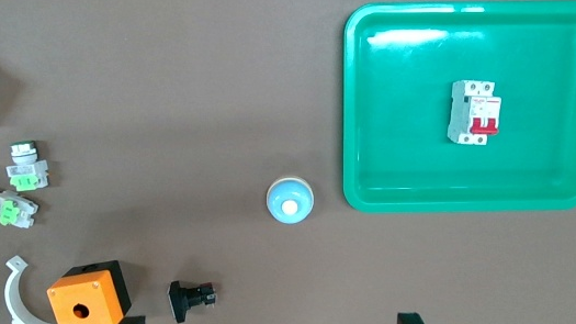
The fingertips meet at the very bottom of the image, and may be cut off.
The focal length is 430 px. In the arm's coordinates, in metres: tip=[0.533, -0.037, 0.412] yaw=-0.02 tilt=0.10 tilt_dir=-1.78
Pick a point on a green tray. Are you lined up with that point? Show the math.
Green tray: pixel (407, 166)
Spot straight below the gripper: (294, 145)
Gap right in the image ≈ 0.154 m
Gap up in the image ≈ -0.030 m
Image right, in the arm's axes = (cos(yaw), sin(yaw)) = (cos(-0.02), sin(-0.02)) = (1.000, -0.020)
Image up, in the arm's axes = (-sin(yaw), cos(yaw)) = (0.020, 1.000)
Move = gap right × image right + gap up × image up = 0.154 × (1.000, -0.020) + (-0.030) × (0.020, 1.000) = (0.153, -0.033) m
Target = tip + move = (0.533, -0.037) + (0.153, -0.033) = (0.686, -0.070) m
Distance to move = √(0.153² + (-0.033)²) = 0.157 m
Lined up (within 0.02 m)? 0.157 ≥ 0.02, so no
